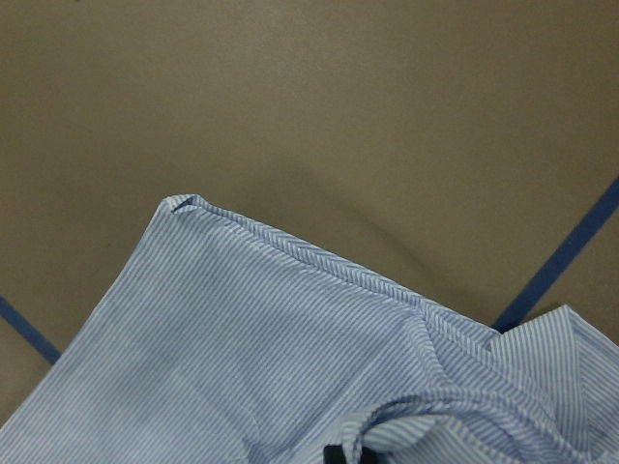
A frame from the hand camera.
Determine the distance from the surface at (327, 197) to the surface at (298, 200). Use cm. 1.7 centimeters
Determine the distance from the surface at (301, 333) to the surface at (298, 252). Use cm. 4.6 centimeters
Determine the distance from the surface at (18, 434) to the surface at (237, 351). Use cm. 15.9 centimeters
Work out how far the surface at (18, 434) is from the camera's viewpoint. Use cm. 28.4 centimeters
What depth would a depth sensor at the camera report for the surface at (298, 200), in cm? 25.7 centimeters
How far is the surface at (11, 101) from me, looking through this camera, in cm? 29.3 centimeters
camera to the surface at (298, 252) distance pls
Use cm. 24.9 centimeters
